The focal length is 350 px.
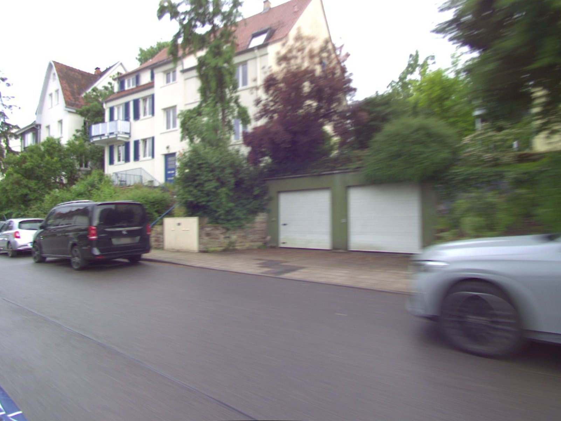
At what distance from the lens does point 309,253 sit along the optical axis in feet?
36.9

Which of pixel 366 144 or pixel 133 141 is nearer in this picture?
pixel 366 144

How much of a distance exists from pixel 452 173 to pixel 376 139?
3.30 metres

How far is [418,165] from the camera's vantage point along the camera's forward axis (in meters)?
10.4

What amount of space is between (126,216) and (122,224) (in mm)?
272

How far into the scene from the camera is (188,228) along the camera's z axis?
12.8 meters

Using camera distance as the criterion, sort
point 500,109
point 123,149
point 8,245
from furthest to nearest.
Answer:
point 123,149
point 8,245
point 500,109

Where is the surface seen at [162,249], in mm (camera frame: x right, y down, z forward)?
(-4428, 1446, 12982)

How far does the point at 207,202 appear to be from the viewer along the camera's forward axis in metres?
12.9

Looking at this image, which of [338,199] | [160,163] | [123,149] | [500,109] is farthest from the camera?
[123,149]

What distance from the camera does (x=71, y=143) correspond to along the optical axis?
1075 inches

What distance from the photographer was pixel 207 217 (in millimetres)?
12902

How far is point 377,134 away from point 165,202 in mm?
10057

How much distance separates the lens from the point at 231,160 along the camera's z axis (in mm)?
14573

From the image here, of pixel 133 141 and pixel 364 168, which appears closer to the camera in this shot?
pixel 364 168

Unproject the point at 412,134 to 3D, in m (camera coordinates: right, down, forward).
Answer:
(4.00, -2.23, 10.81)

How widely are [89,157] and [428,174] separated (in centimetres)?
2643

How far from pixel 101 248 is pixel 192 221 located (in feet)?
12.9

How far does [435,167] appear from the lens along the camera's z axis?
1035 centimetres

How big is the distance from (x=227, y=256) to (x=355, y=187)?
5.02 meters

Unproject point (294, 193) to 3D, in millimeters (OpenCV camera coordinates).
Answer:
(539, -640, 13770)

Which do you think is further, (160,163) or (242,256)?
(160,163)

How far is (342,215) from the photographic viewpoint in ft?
40.7
